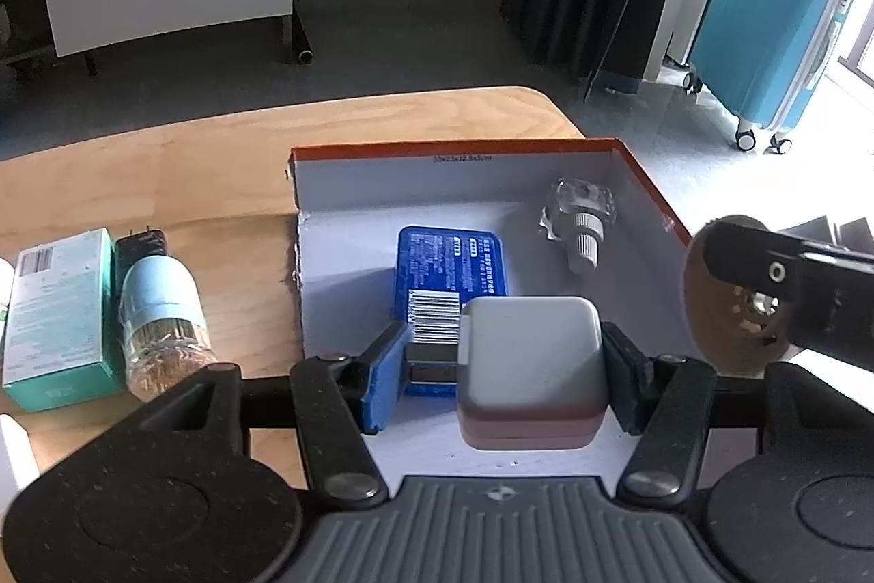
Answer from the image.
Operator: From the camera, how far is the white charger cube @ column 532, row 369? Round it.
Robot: 13 centimetres.
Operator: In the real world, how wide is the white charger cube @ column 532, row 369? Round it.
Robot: 4 centimetres.
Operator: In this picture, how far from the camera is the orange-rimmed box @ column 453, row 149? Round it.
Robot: 33 centimetres.
